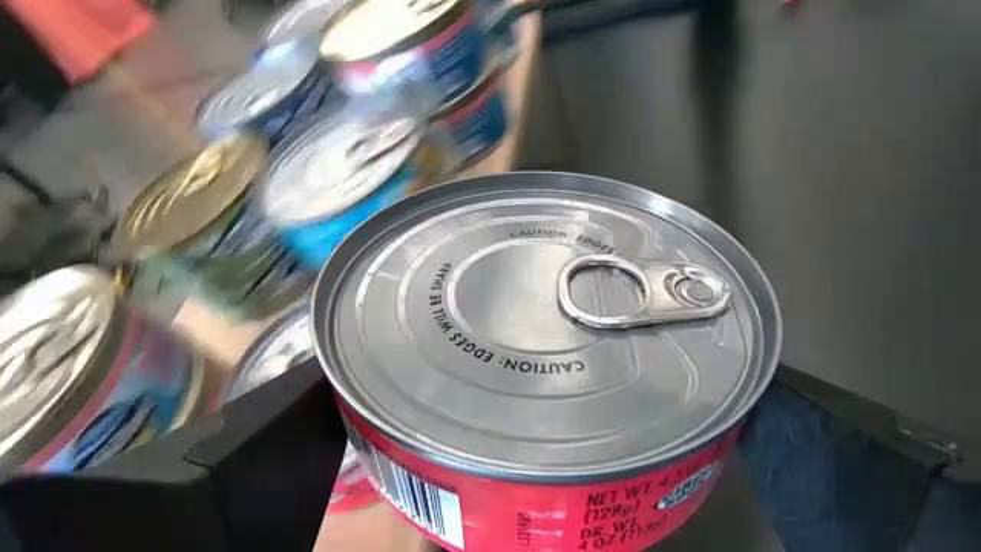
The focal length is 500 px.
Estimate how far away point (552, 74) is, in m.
0.599
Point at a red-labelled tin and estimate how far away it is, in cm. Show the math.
Position in the image: (546, 361)
Endpoints: (322, 361), (777, 361)
Size in pixels = 777 − 322 = 455 px
Real size ≈ 7.6 cm
Distance from the camera = focal length × real size ÷ size in pixels = 500 × 7.6 ÷ 455 = 8.4 cm
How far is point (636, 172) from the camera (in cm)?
45.3
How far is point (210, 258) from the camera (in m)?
0.231
